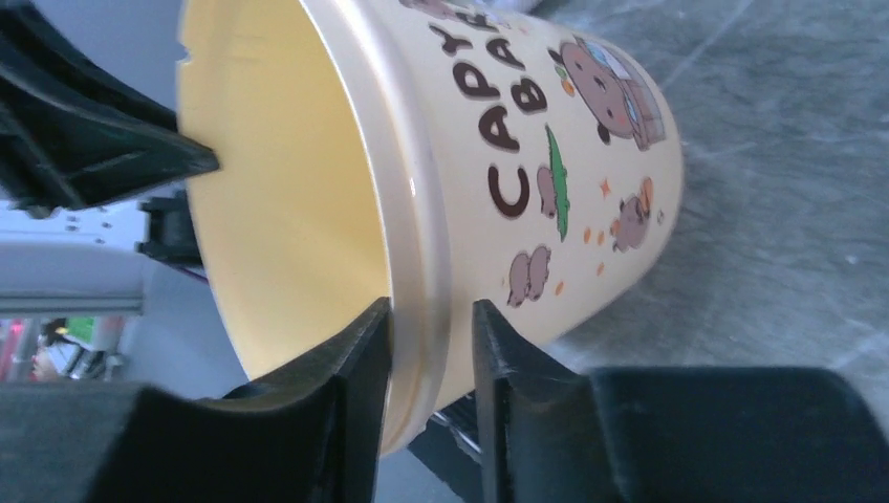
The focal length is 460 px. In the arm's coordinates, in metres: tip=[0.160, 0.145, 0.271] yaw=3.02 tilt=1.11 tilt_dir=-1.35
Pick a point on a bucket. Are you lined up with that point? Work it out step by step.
Bucket: at (442, 136)
Going straight down, the gripper lands at: (435, 306)
Error right in the image ≈ 0.013 m
Error up in the image ≈ 0.050 m
Image right, in the arm's axes = (cos(yaw), sin(yaw)) = (cos(3.02), sin(3.02)) = (-0.993, 0.121)
Image up, in the arm's axes = (-sin(yaw), cos(yaw)) = (-0.121, -0.993)
Move = error right * image right + error up * image up = 0.013 * (-0.993, 0.121) + 0.050 * (-0.121, -0.993) = (-0.019, -0.048) m
Goal = tip + move = (0.160, 0.145) + (-0.019, -0.048) = (0.141, 0.097) m
Distance to move = sqrt((-0.019)^2 + (-0.048)^2) = 0.052 m
Lined up (within 0.02 m)? 0.052 >= 0.02, so no
